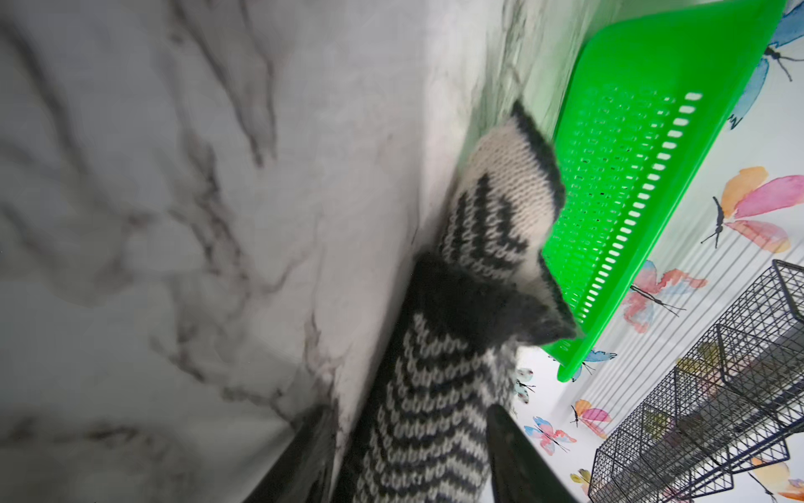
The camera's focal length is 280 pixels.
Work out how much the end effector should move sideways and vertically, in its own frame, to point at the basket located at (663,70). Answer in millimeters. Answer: The gripper should go 171 mm to the right and 107 mm up.
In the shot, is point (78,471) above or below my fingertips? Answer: Point (78,471) appears below the fingertips in the shot.
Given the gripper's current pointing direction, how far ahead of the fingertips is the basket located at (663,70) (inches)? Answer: The basket located at (663,70) is 6.2 in ahead.
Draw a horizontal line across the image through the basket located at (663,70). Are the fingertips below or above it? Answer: In the image, the fingertips are below the basket located at (663,70).
